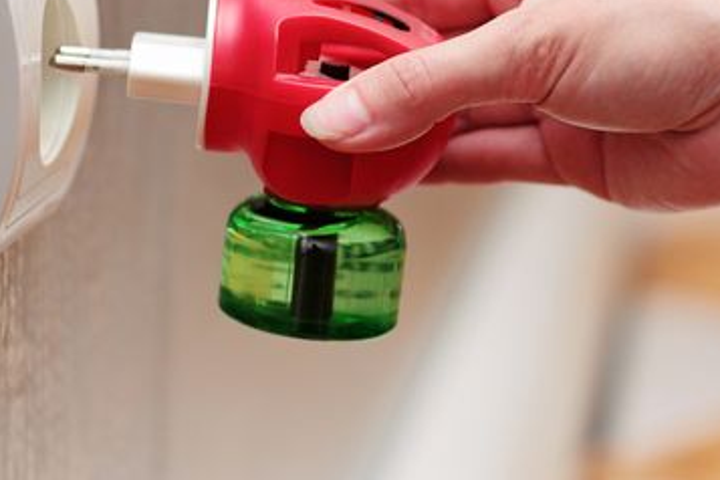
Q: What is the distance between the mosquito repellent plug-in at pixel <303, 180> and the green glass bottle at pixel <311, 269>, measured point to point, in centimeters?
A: The distance is about 2.1cm.
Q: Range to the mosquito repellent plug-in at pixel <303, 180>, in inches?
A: Roughly 20.6in from the viewpoint.
